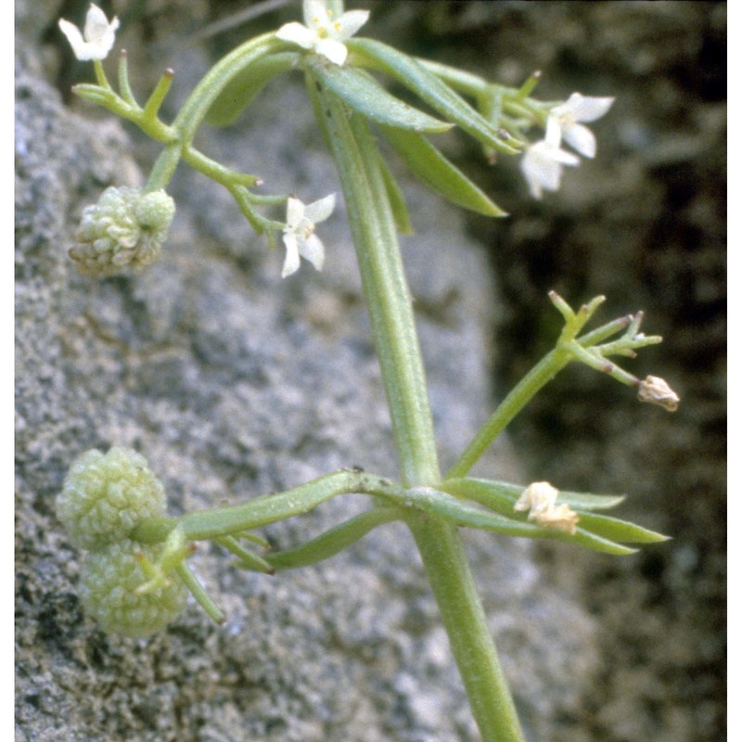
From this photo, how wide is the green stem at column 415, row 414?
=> About 0.1 centimeters.
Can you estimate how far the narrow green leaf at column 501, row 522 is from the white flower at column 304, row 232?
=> About 1.1 centimeters.
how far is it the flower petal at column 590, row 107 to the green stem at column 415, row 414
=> About 1.3 centimeters.
